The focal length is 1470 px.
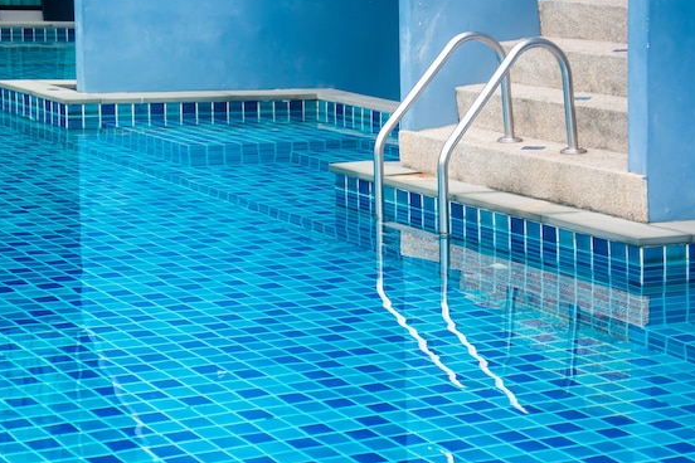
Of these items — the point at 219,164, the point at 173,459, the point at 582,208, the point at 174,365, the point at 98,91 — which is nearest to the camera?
the point at 173,459

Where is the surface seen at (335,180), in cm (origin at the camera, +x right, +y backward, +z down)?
(-7, -821, -28)

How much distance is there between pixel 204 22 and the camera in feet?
39.5

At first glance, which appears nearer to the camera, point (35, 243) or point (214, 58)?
point (35, 243)

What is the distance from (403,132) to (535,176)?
1226 mm

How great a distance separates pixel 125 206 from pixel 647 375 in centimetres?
374

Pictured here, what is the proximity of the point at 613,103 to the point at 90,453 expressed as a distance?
12.7 ft

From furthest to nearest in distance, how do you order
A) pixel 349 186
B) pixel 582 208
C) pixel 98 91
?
1. pixel 98 91
2. pixel 349 186
3. pixel 582 208

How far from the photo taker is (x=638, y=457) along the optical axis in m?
3.91

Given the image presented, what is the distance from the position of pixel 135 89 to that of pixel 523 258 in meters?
6.07

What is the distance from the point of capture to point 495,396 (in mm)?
4467

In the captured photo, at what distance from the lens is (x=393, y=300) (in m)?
5.73

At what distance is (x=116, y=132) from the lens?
10.8m

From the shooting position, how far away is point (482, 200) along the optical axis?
676cm

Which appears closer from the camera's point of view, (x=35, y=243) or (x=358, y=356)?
(x=358, y=356)

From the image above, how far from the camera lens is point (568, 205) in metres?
6.62

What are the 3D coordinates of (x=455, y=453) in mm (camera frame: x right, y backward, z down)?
(289, -3962, 597)

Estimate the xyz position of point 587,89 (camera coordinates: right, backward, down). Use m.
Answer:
(1.22, -7.51, -0.72)

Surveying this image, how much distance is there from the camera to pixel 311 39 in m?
12.4

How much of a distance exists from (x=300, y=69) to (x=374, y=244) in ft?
18.9

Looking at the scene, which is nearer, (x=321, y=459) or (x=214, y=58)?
(x=321, y=459)

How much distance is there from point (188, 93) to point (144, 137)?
4.74 feet

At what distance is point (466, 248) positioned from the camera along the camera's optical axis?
6.66 metres
